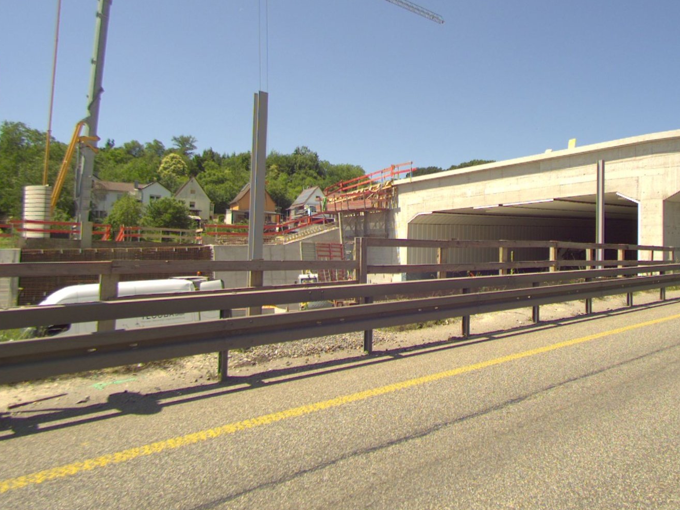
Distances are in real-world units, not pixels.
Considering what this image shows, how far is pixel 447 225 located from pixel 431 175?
5.90m

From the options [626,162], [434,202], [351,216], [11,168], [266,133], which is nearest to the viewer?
[266,133]

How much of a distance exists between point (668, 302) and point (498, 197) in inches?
724

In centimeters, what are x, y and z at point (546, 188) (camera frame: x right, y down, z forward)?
(1125, -348, 2707)

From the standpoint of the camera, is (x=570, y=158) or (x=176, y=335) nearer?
(x=176, y=335)

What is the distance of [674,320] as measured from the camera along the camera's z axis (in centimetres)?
918

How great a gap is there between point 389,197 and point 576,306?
2689 centimetres

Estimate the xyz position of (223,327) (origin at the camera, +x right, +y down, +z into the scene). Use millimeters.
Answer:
(-3800, 2280, 17210)

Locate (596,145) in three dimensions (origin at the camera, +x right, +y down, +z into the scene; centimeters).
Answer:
(1283, -528, 2454)

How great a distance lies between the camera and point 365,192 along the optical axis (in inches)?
1425

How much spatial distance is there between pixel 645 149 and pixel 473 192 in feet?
33.6

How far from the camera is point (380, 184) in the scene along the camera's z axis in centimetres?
3764

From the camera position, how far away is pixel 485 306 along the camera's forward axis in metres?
7.64

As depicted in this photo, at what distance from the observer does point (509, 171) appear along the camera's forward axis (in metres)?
29.0

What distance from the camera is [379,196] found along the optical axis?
1492 inches

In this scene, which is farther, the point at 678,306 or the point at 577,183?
the point at 577,183

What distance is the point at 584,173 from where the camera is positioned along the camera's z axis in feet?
83.1

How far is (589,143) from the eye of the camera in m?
24.8

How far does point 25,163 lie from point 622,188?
72880mm

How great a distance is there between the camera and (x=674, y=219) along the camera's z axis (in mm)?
22669

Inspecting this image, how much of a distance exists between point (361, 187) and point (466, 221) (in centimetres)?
857

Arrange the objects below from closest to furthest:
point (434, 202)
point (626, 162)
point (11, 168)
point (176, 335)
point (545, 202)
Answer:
point (176, 335) < point (626, 162) < point (545, 202) < point (434, 202) < point (11, 168)
